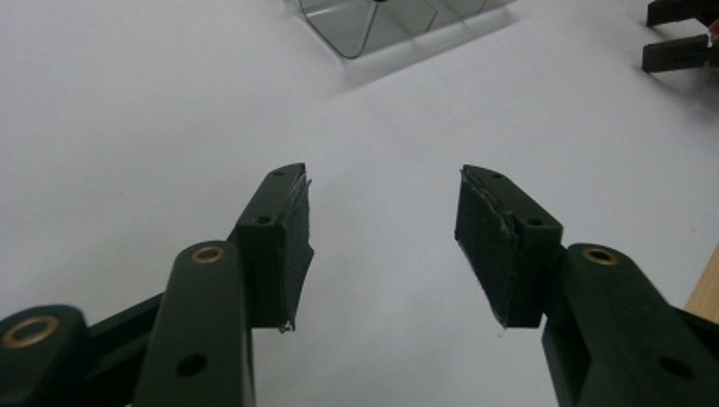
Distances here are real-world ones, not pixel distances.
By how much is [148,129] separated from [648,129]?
338 millimetres

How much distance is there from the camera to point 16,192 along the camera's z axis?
0.135m

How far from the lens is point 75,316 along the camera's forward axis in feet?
0.193

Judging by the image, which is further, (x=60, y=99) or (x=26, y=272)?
(x=60, y=99)

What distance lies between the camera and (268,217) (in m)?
0.080

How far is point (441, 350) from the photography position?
0.496 feet

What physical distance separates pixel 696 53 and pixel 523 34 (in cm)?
13.6

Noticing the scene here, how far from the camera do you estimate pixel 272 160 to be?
17.3 cm

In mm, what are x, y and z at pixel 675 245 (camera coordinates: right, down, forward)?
(195, 25, 225)

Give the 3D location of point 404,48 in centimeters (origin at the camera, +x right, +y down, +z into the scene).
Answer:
(3.0, -10.4, 24.5)

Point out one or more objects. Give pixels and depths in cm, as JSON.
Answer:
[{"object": "box", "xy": [373, 21], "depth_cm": 25.0}]

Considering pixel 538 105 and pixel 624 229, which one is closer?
pixel 624 229

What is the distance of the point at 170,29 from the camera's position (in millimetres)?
196

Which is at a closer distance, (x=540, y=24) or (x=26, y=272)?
(x=26, y=272)

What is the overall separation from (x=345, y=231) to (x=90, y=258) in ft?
0.318

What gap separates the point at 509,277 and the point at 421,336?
81 mm

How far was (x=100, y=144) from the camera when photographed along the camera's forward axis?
154mm

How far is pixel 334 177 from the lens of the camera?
0.178 meters
